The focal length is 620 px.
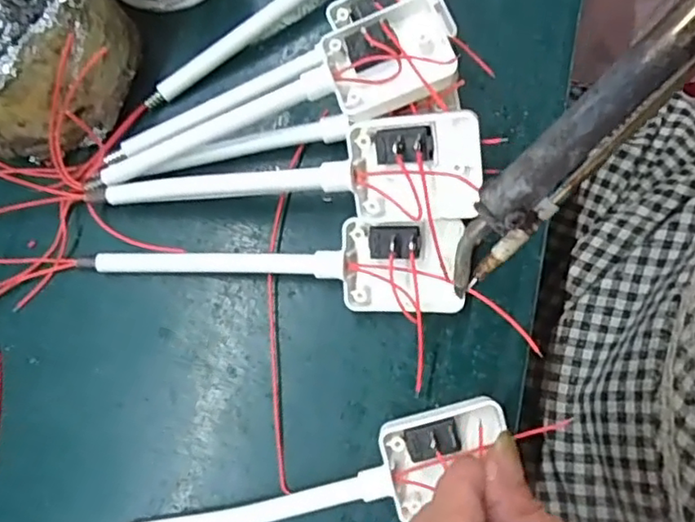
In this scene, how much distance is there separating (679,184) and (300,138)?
8.90 inches

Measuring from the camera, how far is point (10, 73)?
0.22 metres

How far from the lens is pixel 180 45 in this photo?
11.06 inches

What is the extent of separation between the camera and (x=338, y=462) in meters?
0.24

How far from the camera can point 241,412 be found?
0.25 meters

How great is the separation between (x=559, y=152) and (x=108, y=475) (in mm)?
212

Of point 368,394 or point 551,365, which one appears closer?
point 368,394

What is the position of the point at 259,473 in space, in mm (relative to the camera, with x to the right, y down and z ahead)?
(-34, 84, 245)

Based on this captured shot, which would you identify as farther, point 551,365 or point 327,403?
point 551,365

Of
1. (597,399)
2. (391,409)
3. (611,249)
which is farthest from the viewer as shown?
(611,249)

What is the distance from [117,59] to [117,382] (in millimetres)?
134

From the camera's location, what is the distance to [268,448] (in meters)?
0.25

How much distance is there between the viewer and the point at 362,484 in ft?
0.75

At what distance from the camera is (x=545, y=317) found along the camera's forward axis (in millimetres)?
358

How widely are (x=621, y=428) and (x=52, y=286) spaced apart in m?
0.27

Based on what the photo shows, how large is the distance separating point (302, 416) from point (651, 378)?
0.17 meters

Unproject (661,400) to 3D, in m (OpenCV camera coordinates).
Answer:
(0.145, 0.065, 0.279)

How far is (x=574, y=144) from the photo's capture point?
0.16 metres

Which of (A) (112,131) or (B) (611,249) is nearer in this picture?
(A) (112,131)

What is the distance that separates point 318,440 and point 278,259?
0.243 ft

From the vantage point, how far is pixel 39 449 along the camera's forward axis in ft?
0.84

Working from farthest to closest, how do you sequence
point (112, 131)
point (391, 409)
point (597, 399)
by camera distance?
point (597, 399)
point (112, 131)
point (391, 409)

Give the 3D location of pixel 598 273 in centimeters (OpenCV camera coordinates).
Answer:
(14.5, 0.7, 35.1)
